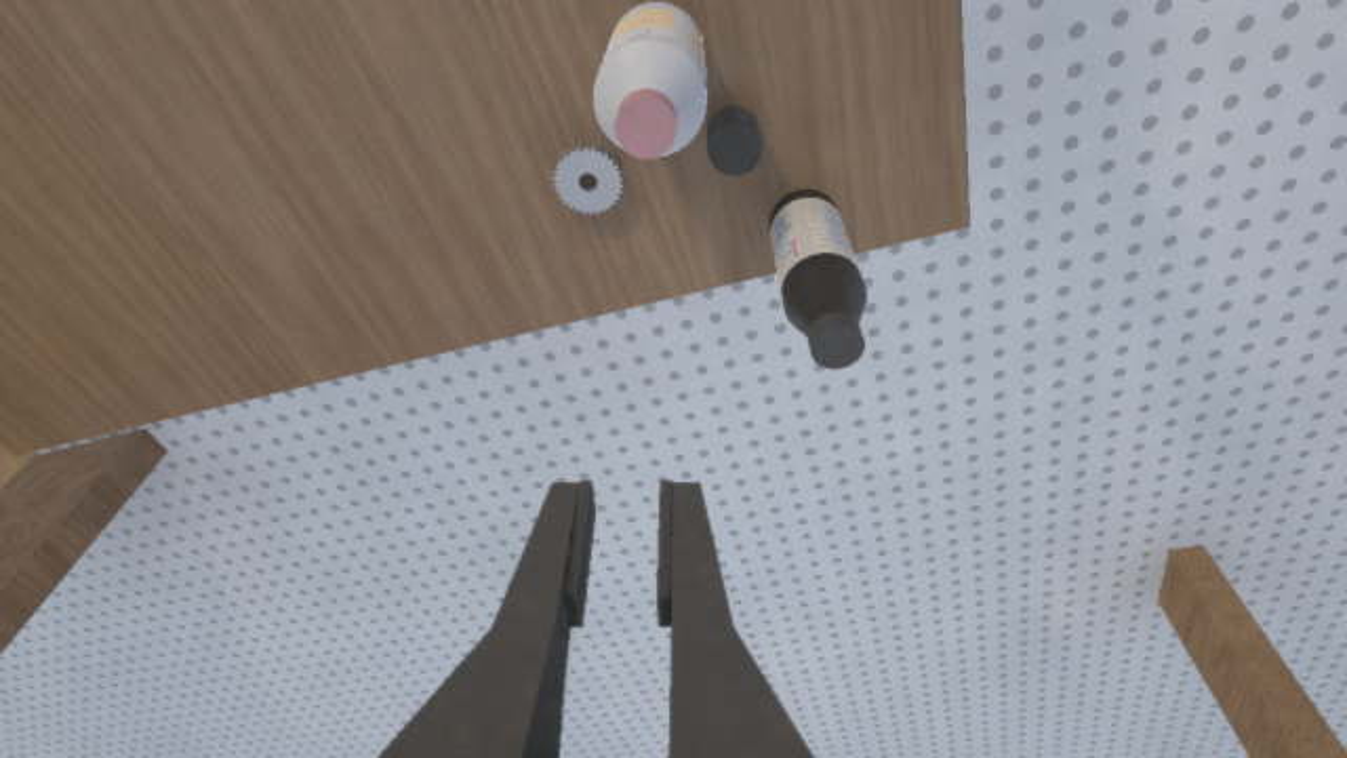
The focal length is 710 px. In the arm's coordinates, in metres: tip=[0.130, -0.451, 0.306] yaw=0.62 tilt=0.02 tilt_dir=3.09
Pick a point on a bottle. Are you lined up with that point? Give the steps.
Bottle: at (653, 81)
Where the gripper would land: (669, 62)
Gap right in the image ≈ -0.008 m
Gap up in the image ≈ -0.005 m
Image right, in the arm's axes = (cos(yaw), sin(yaw)) = (cos(0.62), sin(0.62)) = (0.814, 0.581)
Image up, in the arm's axes = (-sin(yaw), cos(yaw)) = (-0.581, 0.814)
Move = gap right · image right + gap up · image up = -0.008 · (0.814, 0.581) + (-0.005) · (-0.581, 0.814) = (-0.004, -0.009) m
Target = tip + move = (0.130, -0.451) + (-0.004, -0.009) = (0.126, -0.460) m
Length of the move = √((-0.004)² + (-0.009)²) = 0.010 m
Lined up (within 0.02 m)? 0.010 < 0.02, so yes
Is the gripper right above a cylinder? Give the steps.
Cylinder: at (733, 140)
Where the gripper would land: (669, 62)
Gap right in the image ≈ 0.037 m
Gap up in the image ≈ -0.064 m
Image right, in the arm's axes = (cos(yaw), sin(yaw)) = (cos(0.62), sin(0.62)) = (0.814, 0.581)
Image up, in the arm's axes = (-sin(yaw), cos(yaw)) = (-0.581, 0.814)
Move = gap right · image right + gap up · image up = 0.037 · (0.814, 0.581) + (-0.064) · (-0.581, 0.814) = (0.067, -0.031) m
Target = tip + move = (0.130, -0.451) + (0.067, -0.031) = (0.197, -0.482) m
Length of the move = √(0.067² + (-0.031)²) = 0.074 m
Lined up (within 0.02 m)? 0.074 ≥ 0.02, so no
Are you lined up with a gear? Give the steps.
Gear: at (594, 165)
Where the gripper would land: (669, 62)
Gap right in the image ≈ -0.055 m
Gap up in the image ≈ -0.087 m
Image right, in the arm's axes = (cos(yaw), sin(yaw)) = (cos(0.62), sin(0.62)) = (0.814, 0.581)
Image up, in the arm's axes = (-sin(yaw), cos(yaw)) = (-0.581, 0.814)
Move = gap right · image right + gap up · image up = -0.055 · (0.814, 0.581) + (-0.087) · (-0.581, 0.814) = (0.006, -0.103) m
Target = tip + move = (0.130, -0.451) + (0.006, -0.103) = (0.136, -0.554) m
Length of the move = √(0.006² + (-0.103)²) = 0.103 m
Lined up (within 0.02 m)? 0.103 ≥ 0.02, so no
